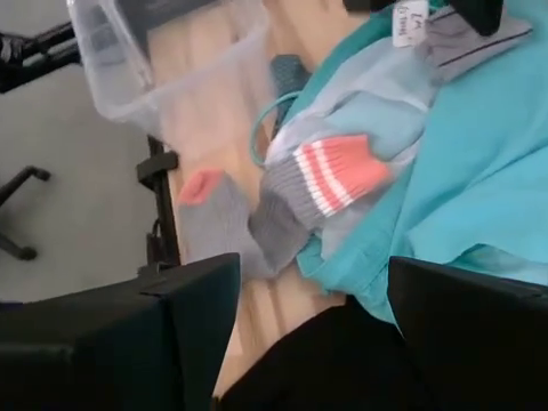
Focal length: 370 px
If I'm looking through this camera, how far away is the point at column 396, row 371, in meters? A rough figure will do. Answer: 0.31 m
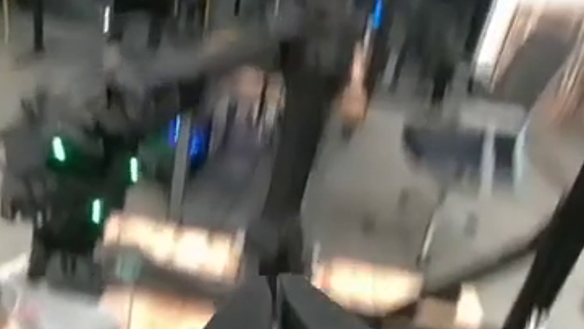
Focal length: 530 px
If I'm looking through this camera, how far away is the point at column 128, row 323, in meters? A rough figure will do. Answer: 0.75 m
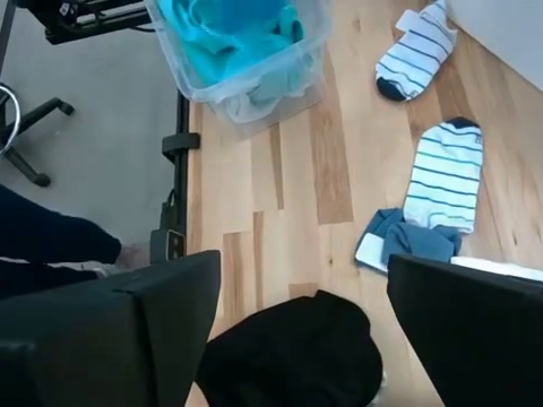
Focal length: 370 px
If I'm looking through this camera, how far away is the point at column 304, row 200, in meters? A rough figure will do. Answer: 0.50 m
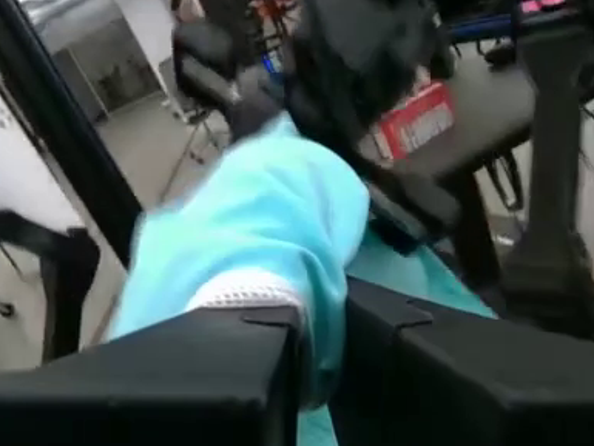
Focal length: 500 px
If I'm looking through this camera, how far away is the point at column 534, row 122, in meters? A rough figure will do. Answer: 0.55 m
